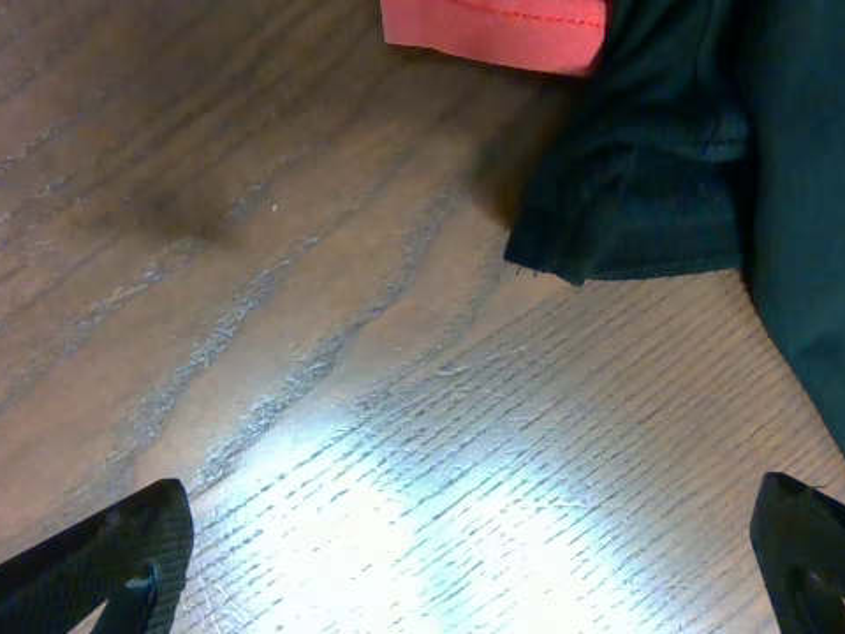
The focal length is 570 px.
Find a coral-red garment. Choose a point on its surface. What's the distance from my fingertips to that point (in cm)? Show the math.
Where the fingertips would meet: pixel (465, 524), depth ≈ 9.5 cm
Coral-red garment: pixel (525, 34), depth ≈ 14.0 cm
Forward = object depth − fingertip depth = 14.0 − 9.5 = 4.5 cm
Right of the fingertips ≈ 1.5 cm
Down from the fingertips ≈ -10.4 cm
Total distance = √(forward² + right² + down²) = √(4.5² + 1.5² + (-10.4)²) = 11.4 cm
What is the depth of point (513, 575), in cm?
18.7
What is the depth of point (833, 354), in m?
0.184
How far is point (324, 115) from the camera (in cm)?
14.9
